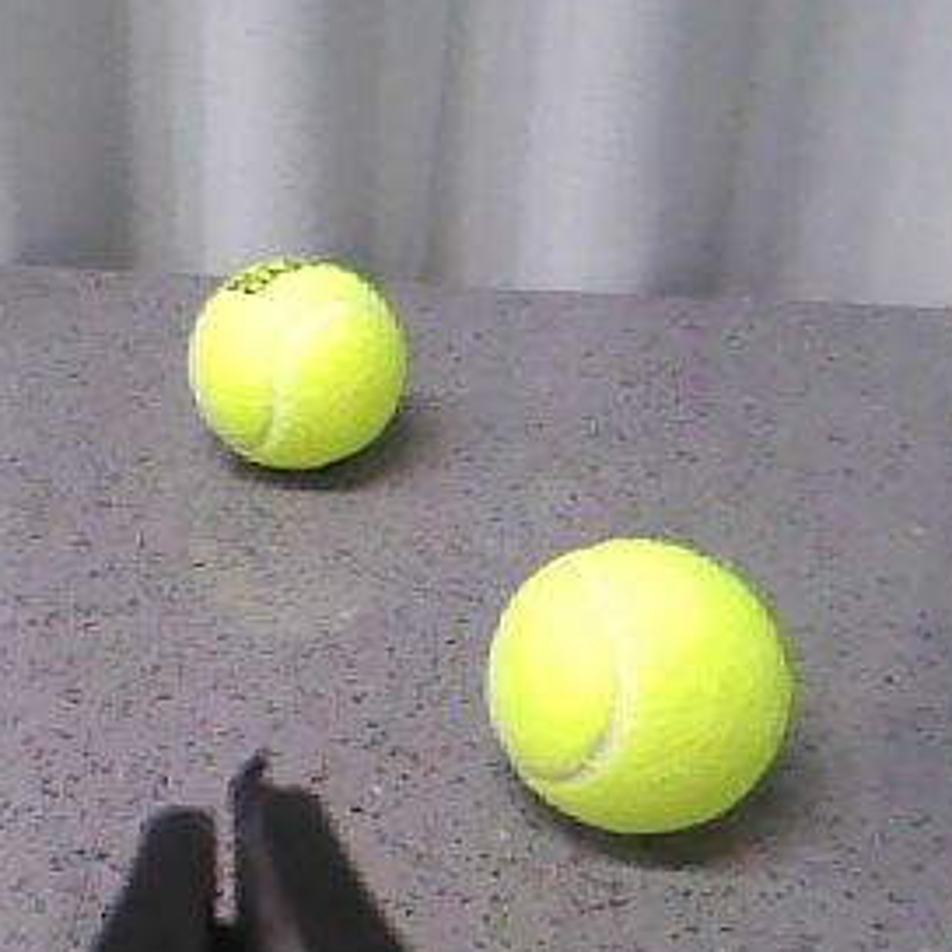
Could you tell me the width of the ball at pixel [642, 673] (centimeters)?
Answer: The breadth of the ball at pixel [642, 673] is about 6.6 cm.
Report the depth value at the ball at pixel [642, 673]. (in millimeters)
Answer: The ball at pixel [642, 673] sits 366 mm from the camera.
